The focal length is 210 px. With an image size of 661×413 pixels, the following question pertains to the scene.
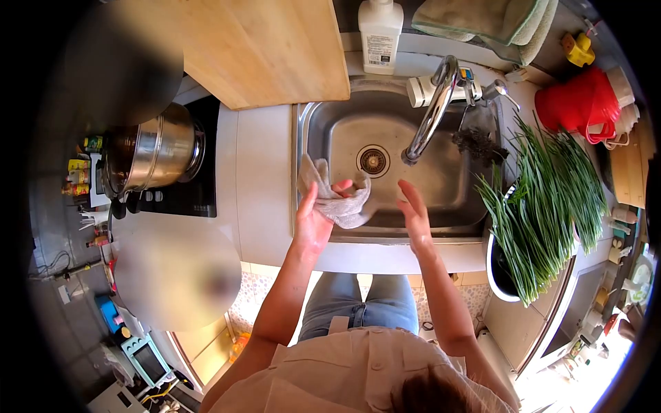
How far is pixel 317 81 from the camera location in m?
0.390

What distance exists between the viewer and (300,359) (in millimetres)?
184

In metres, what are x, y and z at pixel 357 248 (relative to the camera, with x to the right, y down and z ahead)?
(0.152, 0.382, 1.867)

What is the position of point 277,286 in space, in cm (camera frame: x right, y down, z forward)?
(-10.5, 13.6, 32.7)

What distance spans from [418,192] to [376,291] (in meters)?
0.385

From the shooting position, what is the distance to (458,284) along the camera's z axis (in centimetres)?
121.4

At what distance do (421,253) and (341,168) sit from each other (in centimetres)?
41.6

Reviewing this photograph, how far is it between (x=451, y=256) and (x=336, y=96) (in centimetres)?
49.2

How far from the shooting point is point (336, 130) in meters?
0.647

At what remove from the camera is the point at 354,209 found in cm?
33.8

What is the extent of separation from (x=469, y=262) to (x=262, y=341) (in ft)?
1.751

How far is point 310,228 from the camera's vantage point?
0.329m

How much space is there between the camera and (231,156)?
0.537 m

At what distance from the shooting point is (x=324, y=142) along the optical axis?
2.132ft

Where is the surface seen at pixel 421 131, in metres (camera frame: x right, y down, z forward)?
(0.103, -0.095, 0.244)

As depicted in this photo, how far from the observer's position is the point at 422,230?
1.138 ft

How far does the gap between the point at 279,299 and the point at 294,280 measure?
0.138 feet
